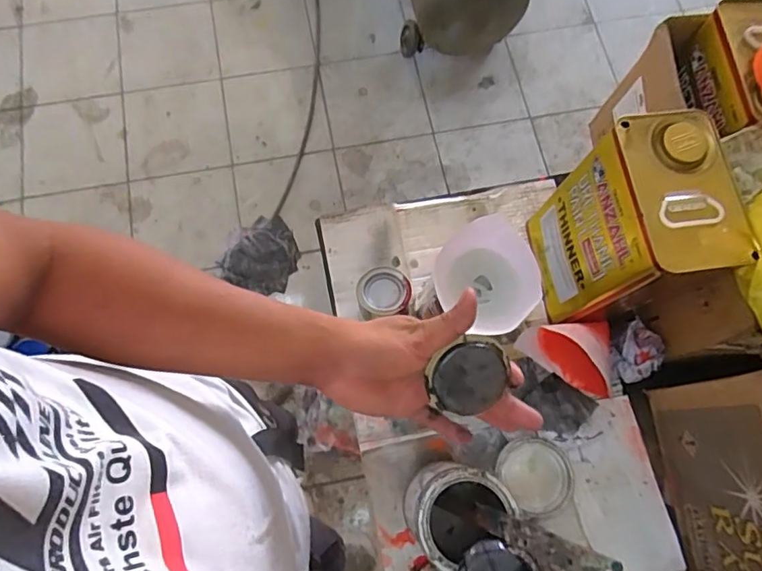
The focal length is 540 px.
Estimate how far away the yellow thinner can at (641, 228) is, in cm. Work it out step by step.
Endpoints: (529, 243), (732, 175)
Actual size ≈ 25.0 cm
Size in the image = √((732 - 529)² + (243 - 175)²) = 214 px
Depth = focal length · actual size / size in the image = 540 · 25.0 / 214 = 63.1 cm
